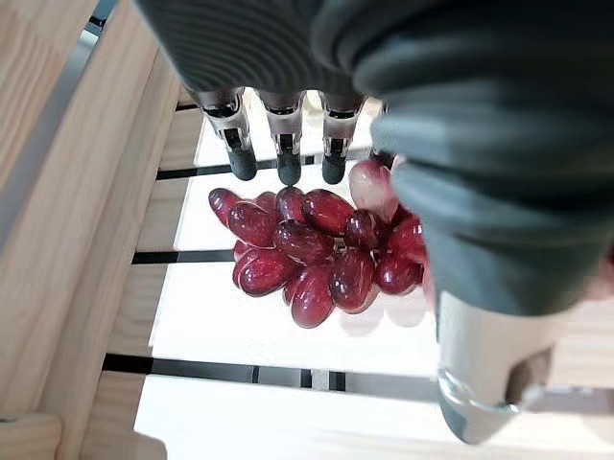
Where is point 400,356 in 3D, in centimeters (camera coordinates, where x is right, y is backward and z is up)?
(4.8, -16.6, -5.9)

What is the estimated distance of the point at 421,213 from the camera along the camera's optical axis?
0.061 metres

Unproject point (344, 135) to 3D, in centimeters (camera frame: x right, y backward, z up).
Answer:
(1.4, -13.5, 5.1)

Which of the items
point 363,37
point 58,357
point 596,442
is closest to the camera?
point 363,37

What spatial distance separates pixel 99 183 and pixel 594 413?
0.322m

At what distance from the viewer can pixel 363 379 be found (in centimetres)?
16.7

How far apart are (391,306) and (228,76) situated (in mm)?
143

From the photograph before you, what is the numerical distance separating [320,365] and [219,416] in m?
0.069

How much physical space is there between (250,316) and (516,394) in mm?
153

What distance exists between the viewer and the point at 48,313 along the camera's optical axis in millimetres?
187

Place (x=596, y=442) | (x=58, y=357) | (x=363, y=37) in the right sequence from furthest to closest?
(x=58, y=357), (x=596, y=442), (x=363, y=37)

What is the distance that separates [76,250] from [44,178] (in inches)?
1.92

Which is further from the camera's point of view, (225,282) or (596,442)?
(225,282)

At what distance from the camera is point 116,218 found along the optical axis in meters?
0.231

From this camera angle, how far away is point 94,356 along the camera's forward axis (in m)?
0.204

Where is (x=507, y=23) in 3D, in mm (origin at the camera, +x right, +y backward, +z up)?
(28, -42, 32)

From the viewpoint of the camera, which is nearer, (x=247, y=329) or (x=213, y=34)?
(x=213, y=34)

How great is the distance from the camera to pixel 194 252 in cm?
22.8

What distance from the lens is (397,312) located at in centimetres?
17.3

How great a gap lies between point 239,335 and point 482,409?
5.85 inches

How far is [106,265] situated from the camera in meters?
0.222

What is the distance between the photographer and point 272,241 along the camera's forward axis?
16.2cm
